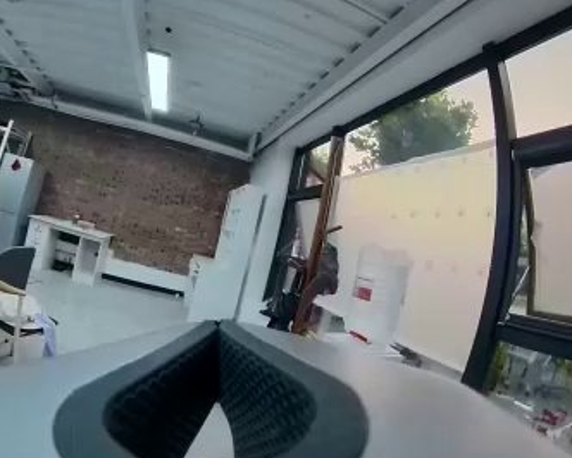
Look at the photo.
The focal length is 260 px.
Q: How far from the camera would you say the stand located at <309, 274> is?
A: about 3.4 ft
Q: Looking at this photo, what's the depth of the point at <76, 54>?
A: about 6.5 ft
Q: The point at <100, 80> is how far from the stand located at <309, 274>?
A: about 12.1 ft
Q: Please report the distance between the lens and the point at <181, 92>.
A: about 9.5 ft
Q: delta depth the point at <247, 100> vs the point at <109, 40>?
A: about 3.8 ft
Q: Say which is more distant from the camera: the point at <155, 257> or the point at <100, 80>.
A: the point at <155, 257>
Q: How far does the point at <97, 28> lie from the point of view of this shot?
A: about 5.4 ft
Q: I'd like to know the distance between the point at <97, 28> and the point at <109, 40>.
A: about 0.7 ft
